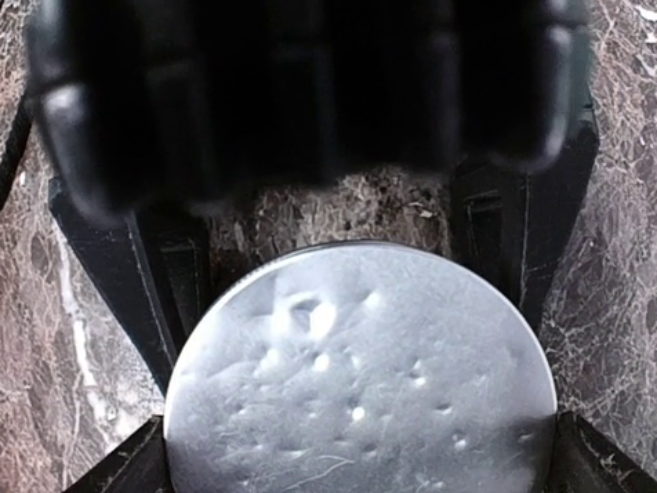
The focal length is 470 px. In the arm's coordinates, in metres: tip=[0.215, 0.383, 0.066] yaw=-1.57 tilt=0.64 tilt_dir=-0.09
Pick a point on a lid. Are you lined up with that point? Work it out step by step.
Lid: pixel (360, 406)
Spot straight below the gripper: (363, 446)
Gap right in the image ≈ -0.001 m
Gap up in the image ≈ 0.013 m
Image right, in the arm's axes = (cos(yaw), sin(yaw)) = (cos(-1.57), sin(-1.57)) = (0.001, -1.000)
Image up, in the arm's axes = (-sin(yaw), cos(yaw)) = (1.000, 0.001)
Move = gap right × image right + gap up × image up = -0.001 × (0.001, -1.000) + 0.013 × (1.000, 0.001) = (0.013, 0.001) m
Goal = tip + move = (0.215, 0.383) + (0.013, 0.001) = (0.228, 0.384) m
Distance to move = √(0.013² + 0.001²) = 0.013 m
Lined up (within 0.02 m)? 0.013 < 0.02, so yes
